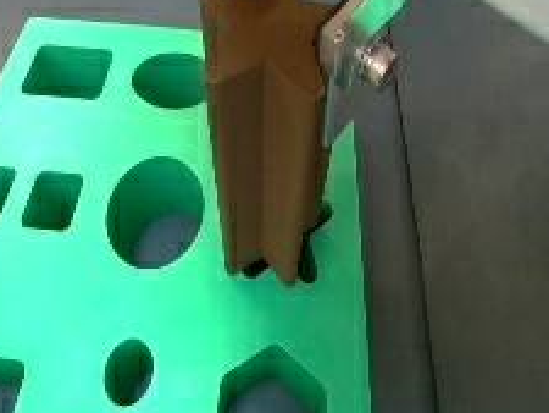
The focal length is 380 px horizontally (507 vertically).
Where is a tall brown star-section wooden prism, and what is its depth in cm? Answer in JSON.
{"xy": [267, 94], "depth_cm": 12.0}
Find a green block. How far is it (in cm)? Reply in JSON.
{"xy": [67, 169], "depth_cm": 21.5}
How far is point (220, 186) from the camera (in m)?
0.142
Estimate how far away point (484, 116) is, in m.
0.246
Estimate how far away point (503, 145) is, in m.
0.230
